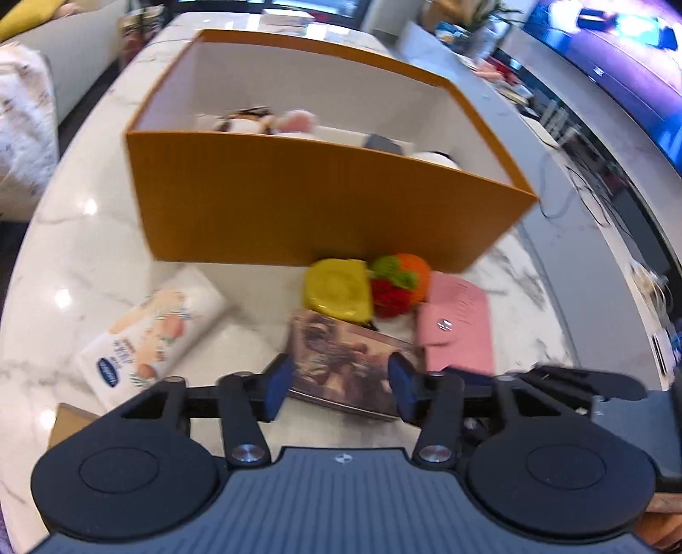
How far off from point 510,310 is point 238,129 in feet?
1.066

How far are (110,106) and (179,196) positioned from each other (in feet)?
1.033

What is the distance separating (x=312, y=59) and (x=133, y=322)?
31.3 cm

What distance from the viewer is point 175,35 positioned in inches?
17.97

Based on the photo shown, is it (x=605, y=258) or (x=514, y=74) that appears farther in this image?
(x=514, y=74)

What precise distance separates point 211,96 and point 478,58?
6.490ft

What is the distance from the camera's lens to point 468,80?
140.3 cm

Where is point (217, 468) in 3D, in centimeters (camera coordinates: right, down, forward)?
(-2.5, 3.7, 5.3)

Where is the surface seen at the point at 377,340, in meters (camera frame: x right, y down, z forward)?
(0.025, 0.039, 0.221)

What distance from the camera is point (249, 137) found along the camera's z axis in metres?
0.147

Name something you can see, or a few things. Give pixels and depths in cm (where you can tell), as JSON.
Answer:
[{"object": "illustrated card box", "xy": [345, 358], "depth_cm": 20.5}, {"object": "small brown cardboard box", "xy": [68, 421]}, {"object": "peach-printed white pack", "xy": [154, 336], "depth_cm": 17.5}, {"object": "orange box", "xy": [298, 204], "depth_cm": 19.8}, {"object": "pink wallet", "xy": [456, 328], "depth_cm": 25.1}, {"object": "yellow case", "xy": [336, 292], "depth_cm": 23.5}]

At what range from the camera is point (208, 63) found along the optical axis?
261 millimetres

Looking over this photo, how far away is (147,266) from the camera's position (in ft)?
0.713

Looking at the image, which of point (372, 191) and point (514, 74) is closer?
point (372, 191)

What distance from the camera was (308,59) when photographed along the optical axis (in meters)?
0.285

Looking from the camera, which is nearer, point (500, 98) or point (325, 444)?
point (325, 444)

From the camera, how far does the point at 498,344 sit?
286mm

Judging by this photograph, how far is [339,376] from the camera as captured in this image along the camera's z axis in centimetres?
19.6
